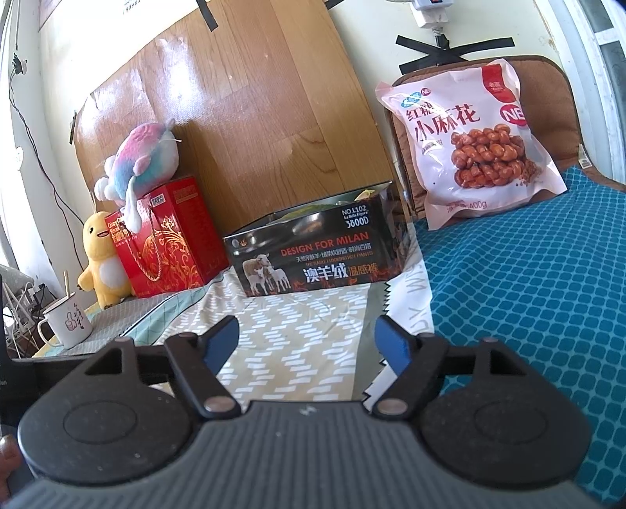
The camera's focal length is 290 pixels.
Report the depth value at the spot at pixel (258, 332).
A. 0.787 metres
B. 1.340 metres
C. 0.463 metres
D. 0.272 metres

D.

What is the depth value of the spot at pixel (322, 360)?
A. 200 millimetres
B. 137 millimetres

A.

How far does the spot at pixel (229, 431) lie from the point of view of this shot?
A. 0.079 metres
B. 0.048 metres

B.

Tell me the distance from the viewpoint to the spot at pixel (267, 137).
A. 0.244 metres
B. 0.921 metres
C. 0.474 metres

C.

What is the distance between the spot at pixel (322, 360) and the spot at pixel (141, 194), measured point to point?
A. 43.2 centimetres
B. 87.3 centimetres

A.

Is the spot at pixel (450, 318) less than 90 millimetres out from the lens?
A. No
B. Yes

A.

